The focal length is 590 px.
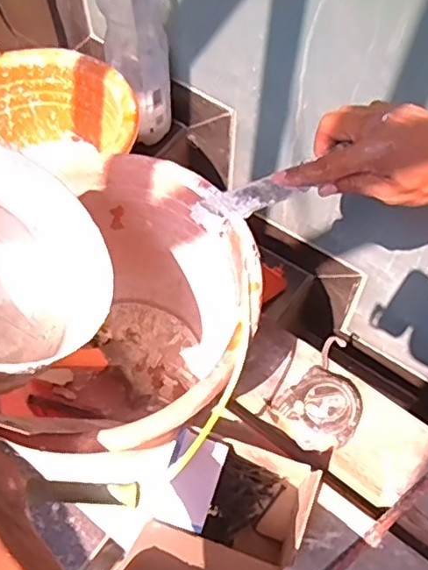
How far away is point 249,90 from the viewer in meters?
0.808

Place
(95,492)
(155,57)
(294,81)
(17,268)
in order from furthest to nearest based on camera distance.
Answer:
1. (155,57)
2. (294,81)
3. (17,268)
4. (95,492)

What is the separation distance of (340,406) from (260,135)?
0.424 metres

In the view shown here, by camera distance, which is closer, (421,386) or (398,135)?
(398,135)

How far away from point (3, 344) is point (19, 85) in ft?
1.415

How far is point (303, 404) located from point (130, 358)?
194 millimetres

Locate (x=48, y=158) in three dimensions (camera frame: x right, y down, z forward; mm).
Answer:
(-227, -173, 814)

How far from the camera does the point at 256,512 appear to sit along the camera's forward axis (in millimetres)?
584

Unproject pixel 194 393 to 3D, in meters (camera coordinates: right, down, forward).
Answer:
(-0.015, 0.081, 0.441)

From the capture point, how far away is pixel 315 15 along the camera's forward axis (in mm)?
657

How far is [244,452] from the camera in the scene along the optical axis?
22.77 inches

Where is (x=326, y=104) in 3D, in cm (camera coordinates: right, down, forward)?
(13.6, -21.8, 73.6)

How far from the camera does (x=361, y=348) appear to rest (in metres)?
1.143

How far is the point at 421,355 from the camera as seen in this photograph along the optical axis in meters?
1.040

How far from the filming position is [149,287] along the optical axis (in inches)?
26.91

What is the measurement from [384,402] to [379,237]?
0.962ft

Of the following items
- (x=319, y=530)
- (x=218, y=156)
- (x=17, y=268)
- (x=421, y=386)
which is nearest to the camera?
(x=17, y=268)

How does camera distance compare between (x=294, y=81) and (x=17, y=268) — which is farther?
(x=294, y=81)

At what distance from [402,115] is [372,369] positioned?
729 millimetres

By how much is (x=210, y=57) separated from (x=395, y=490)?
587 millimetres

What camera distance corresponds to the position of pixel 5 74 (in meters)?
0.723

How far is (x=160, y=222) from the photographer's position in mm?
610

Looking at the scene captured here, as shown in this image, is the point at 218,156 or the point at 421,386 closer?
the point at 218,156
